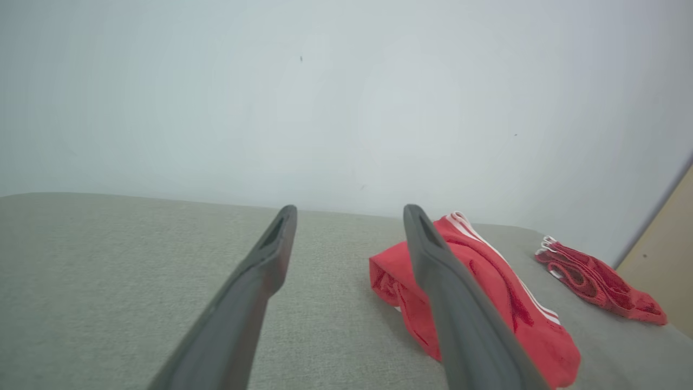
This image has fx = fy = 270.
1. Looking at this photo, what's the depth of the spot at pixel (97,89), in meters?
Roughly 0.433 m
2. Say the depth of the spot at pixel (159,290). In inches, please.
Roughly 9.6 in
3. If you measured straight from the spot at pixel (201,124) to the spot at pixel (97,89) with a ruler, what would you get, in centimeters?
Roughly 17.6 cm
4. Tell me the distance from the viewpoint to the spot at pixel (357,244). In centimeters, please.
Roughly 38.9 cm
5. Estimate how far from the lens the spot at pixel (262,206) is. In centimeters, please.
Roughly 60.5 cm
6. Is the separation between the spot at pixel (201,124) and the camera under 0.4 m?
No
